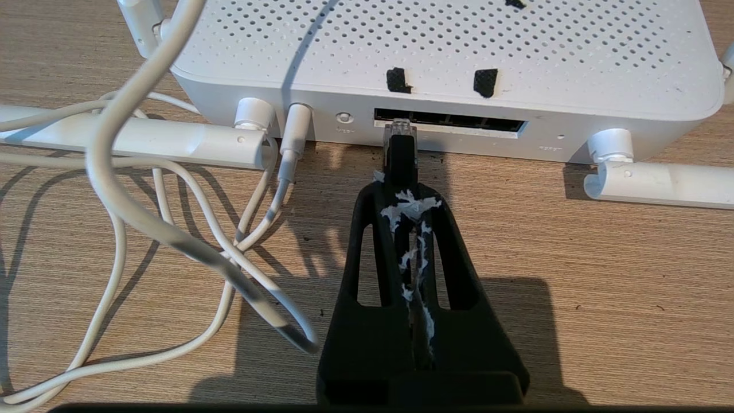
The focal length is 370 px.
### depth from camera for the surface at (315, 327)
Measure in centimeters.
about 12.9 centimeters

